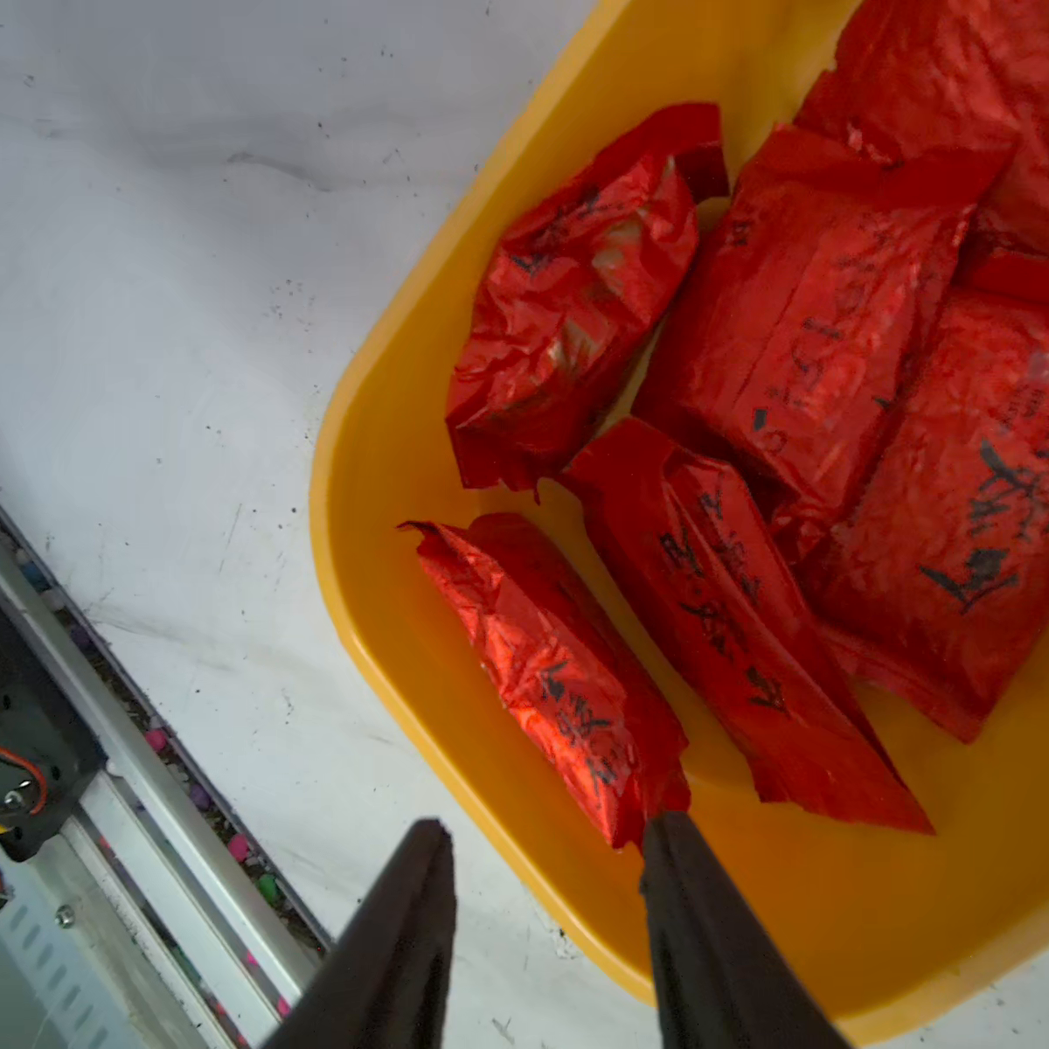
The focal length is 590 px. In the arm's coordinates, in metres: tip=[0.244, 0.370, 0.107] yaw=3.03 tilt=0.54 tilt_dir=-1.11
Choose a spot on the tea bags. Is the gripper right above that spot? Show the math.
Tea bags: at (989, 474)
Where the gripper would land: (593, 766)
Offset right in the image ≈ 0.079 m
Offset up in the image ≈ 0.059 m
Image right, in the arm's axes = (cos(yaw), sin(yaw)) = (cos(3.03), sin(3.03)) = (-0.994, 0.111)
Image up, in the arm's axes = (-sin(yaw), cos(yaw)) = (-0.111, -0.994)
Move = offset right × image right + offset up × image up = 0.079 × (-0.994, 0.111) + 0.059 × (-0.111, -0.994) = (-0.085, -0.050) m
New position = tip + move = (0.244, 0.370) + (-0.085, -0.050) = (0.159, 0.320) m
Length of the move = √((-0.085)² + (-0.050)²) = 0.099 m
Lined up (within 0.02 m)? 0.099 ≥ 0.02, so no
